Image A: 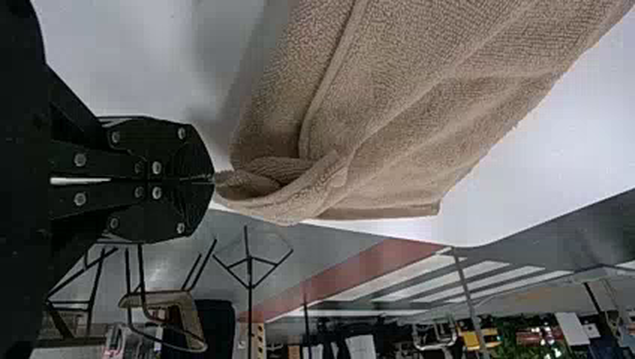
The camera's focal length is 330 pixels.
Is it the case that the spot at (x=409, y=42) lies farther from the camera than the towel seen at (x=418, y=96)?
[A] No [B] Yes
[A] No
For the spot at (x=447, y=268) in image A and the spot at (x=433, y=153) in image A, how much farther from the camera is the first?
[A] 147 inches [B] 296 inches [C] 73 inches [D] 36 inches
[A] 147 inches
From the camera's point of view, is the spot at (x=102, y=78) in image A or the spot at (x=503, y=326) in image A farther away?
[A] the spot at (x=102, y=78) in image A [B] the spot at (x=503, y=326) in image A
[B] the spot at (x=503, y=326) in image A
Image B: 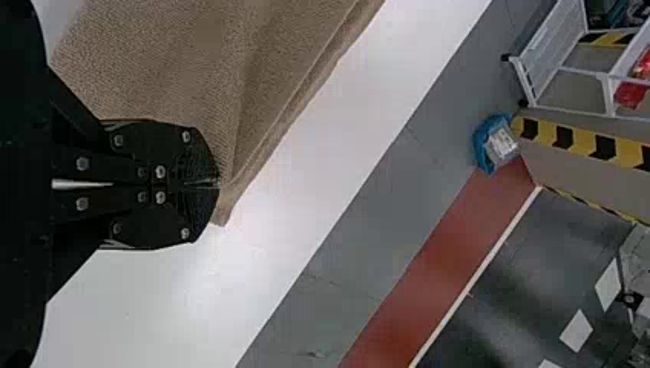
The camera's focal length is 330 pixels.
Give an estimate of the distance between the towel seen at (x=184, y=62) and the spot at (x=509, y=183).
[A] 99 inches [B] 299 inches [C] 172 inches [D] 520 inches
[A] 99 inches
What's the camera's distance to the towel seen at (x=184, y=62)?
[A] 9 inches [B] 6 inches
[A] 9 inches
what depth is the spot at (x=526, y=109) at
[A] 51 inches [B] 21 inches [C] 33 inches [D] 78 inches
[D] 78 inches
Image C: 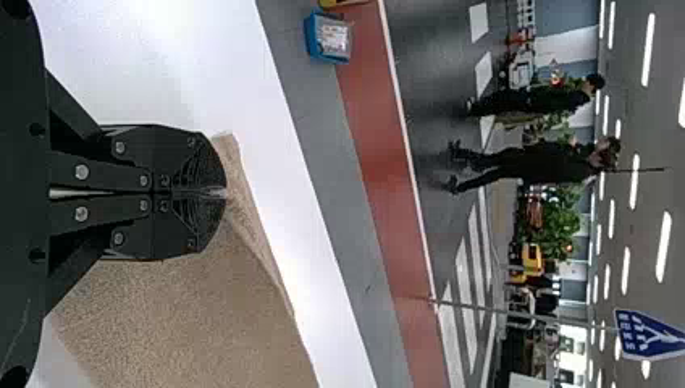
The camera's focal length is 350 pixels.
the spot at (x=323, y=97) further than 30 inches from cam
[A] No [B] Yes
[B] Yes
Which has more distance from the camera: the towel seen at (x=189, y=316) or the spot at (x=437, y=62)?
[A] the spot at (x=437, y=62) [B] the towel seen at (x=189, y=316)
[A] the spot at (x=437, y=62)
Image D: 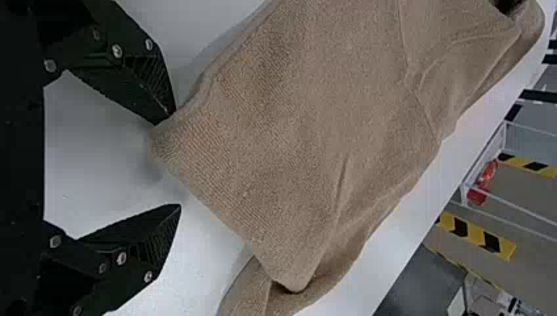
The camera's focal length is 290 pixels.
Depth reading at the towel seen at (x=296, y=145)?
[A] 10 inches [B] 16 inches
[A] 10 inches
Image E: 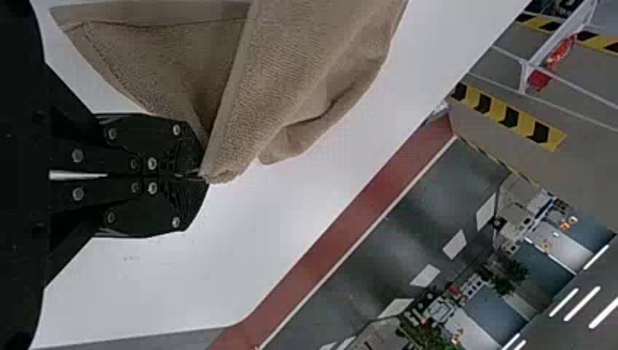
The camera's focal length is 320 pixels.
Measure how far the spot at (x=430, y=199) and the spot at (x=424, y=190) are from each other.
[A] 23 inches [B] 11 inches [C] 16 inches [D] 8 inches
[C] 16 inches
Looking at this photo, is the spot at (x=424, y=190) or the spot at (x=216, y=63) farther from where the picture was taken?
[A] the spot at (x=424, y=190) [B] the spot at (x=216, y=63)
[A] the spot at (x=424, y=190)
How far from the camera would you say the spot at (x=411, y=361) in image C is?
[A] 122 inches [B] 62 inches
[A] 122 inches
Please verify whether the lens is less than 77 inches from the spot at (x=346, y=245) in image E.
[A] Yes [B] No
[B] No
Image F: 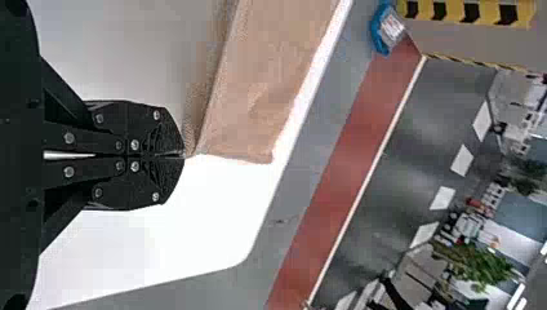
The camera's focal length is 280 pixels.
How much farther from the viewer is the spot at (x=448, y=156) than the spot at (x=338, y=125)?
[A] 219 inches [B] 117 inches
[B] 117 inches
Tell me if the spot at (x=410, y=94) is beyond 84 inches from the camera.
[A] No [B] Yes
[B] Yes
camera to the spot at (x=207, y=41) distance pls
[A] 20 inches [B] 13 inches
[B] 13 inches
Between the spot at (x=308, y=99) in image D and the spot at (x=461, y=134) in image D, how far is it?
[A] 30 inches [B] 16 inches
[B] 16 inches
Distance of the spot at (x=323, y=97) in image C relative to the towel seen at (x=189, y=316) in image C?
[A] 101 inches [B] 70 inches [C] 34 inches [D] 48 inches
[B] 70 inches
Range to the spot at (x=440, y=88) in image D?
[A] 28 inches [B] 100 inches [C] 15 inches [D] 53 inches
[C] 15 inches
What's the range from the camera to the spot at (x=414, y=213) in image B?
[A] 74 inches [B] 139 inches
[A] 74 inches
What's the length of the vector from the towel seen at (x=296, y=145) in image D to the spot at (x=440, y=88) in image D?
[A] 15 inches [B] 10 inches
[B] 10 inches
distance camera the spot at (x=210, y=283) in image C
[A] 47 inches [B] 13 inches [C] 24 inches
[B] 13 inches
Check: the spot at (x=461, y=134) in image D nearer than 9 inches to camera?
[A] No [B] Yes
[A] No
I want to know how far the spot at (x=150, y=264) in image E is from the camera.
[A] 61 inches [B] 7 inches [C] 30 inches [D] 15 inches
[D] 15 inches
